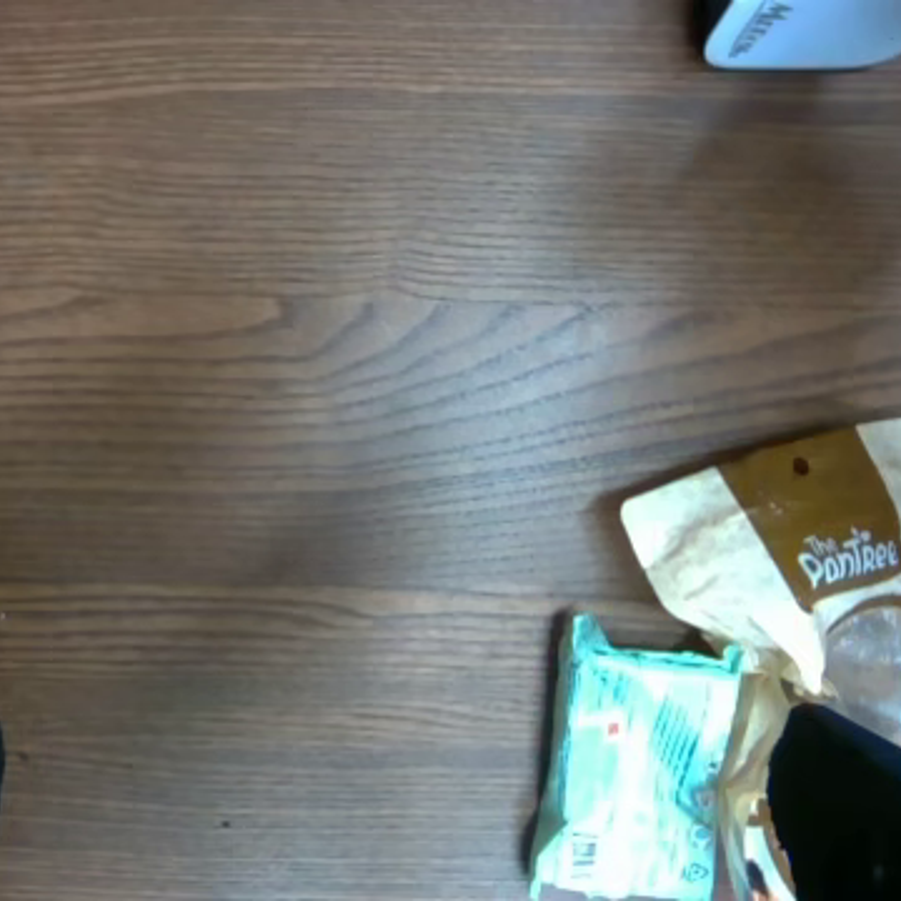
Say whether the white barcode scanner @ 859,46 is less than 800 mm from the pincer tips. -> yes
